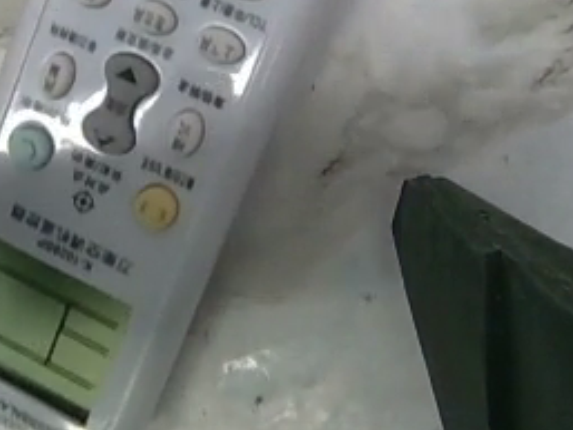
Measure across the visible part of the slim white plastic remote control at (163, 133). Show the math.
Actual span ≈ 4.7 cm
Edge pixels: (3, 75), (253, 166)
Span in pixels = √((253 − 3)² + (166 − 75)²) = 266 px
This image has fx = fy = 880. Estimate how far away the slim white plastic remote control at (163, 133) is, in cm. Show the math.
Distance from the camera = focal length × actual span ÷ span in pixels = 880 × 4.7 ÷ 266 = 15.5 cm
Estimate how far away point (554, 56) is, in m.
0.153
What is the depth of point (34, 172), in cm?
15.7
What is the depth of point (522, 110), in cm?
15.5
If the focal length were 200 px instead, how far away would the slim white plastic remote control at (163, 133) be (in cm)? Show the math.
Distance from the camera = focal length × actual span ÷ span in pixels = 200 × 4.7 ÷ 266 = 3.5 cm
